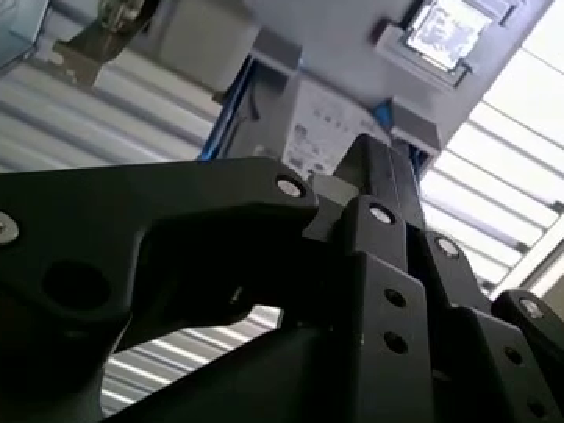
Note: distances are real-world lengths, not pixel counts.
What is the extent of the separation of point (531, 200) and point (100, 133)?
28.5 cm

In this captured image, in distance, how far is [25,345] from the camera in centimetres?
6.8

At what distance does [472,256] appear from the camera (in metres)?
0.428

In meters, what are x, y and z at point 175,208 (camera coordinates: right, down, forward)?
(-0.015, -0.001, 0.091)

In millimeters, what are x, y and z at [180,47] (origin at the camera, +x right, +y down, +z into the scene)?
(-35, -57, 218)

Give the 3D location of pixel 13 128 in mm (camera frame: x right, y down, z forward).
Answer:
(-170, -53, 411)

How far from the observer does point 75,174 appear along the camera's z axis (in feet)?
0.294

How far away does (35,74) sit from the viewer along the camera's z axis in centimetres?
38.9

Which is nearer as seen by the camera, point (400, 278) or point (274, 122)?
point (400, 278)

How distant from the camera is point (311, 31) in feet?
1.136

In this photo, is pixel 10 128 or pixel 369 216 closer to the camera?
pixel 369 216

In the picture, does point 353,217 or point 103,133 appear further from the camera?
point 103,133

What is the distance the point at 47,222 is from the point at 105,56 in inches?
7.49

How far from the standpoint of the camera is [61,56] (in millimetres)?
245

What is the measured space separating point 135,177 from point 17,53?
0.296m

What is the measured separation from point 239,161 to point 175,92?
0.940 ft

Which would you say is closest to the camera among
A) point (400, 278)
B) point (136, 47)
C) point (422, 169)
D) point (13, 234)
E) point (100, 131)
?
point (13, 234)

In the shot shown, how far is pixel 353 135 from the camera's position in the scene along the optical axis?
0.327 metres

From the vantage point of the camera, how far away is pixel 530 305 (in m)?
0.113

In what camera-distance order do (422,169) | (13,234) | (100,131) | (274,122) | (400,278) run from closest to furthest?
(13,234) → (400,278) → (274,122) → (422,169) → (100,131)

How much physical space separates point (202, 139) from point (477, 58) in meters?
0.177

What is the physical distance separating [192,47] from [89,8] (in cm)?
17.5

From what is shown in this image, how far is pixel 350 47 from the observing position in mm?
348
